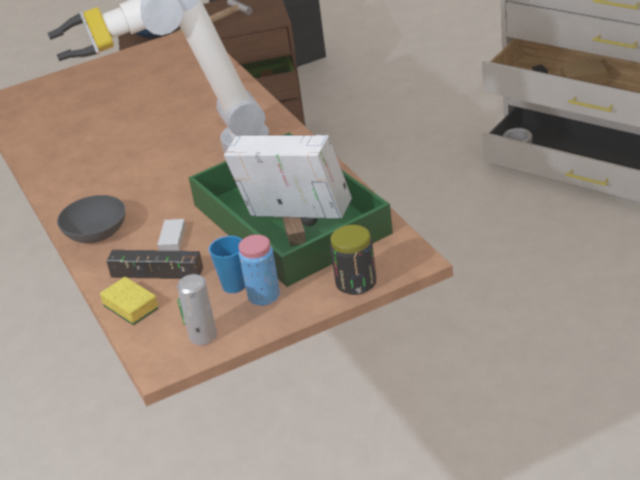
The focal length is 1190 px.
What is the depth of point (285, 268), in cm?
231.4
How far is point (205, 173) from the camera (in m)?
2.575
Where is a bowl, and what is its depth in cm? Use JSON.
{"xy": [92, 218], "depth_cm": 259.7}
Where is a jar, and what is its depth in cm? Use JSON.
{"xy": [353, 260], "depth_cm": 223.8}
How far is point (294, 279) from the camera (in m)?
2.341
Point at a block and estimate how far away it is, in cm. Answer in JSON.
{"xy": [294, 231], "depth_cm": 242.6}
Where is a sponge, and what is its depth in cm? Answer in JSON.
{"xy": [129, 301], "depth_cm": 230.5}
